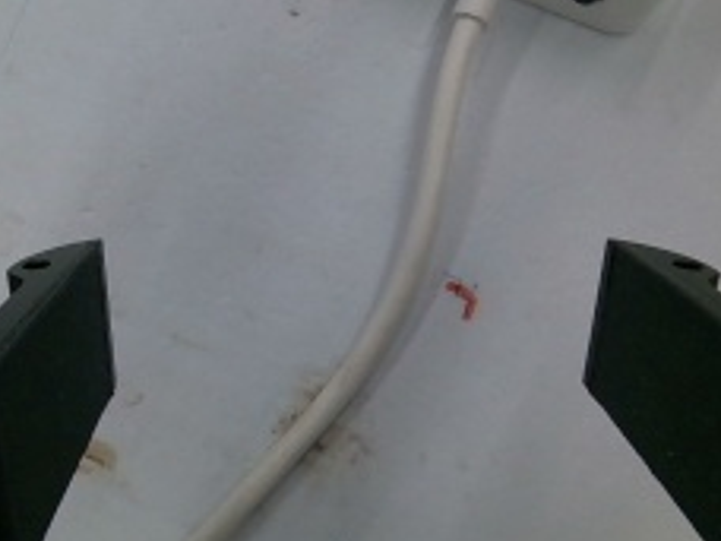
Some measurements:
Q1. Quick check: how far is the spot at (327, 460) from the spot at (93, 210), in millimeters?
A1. ~97 mm

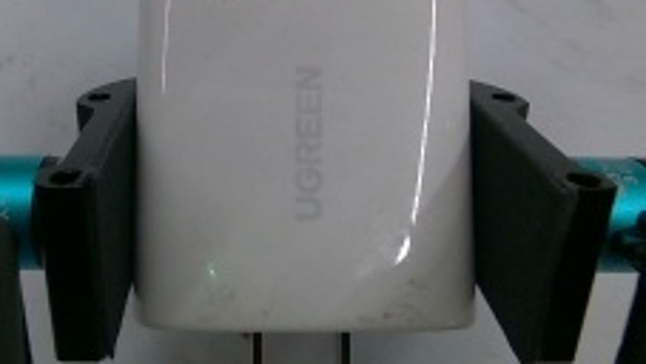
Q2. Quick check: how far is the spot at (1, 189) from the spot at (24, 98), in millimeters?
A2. ~54 mm

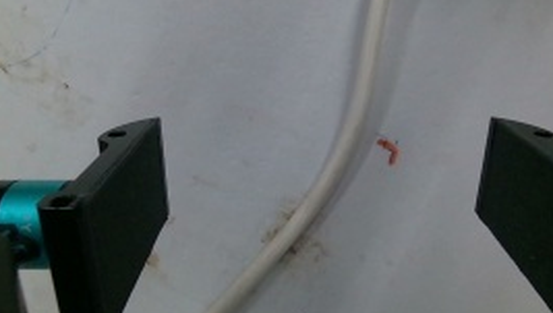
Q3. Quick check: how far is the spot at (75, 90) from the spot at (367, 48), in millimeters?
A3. ~126 mm

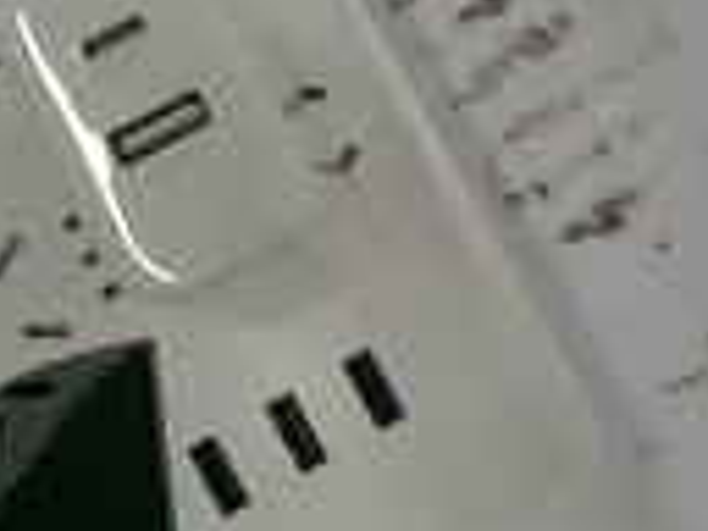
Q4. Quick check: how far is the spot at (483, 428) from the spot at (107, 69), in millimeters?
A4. ~83 mm

